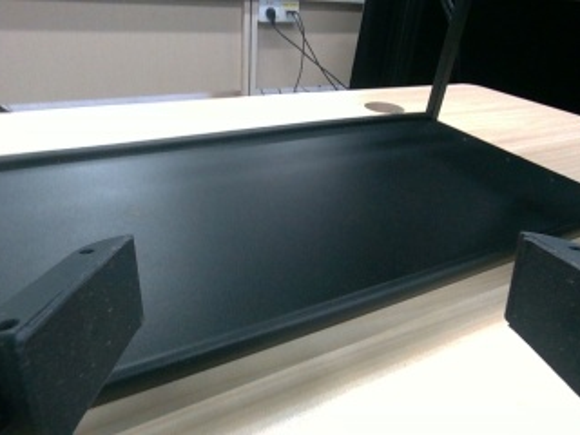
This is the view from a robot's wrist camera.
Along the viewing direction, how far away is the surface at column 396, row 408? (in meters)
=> 0.136
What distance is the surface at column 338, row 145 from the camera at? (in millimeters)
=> 328
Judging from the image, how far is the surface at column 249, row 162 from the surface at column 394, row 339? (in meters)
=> 0.170
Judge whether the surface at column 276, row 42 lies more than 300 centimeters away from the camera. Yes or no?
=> no
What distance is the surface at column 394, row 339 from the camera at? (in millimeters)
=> 163
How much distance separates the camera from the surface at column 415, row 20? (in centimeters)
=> 138.2
